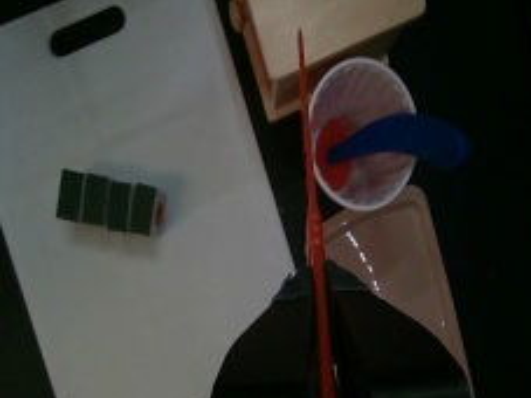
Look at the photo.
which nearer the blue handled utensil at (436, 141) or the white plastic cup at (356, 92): The blue handled utensil.
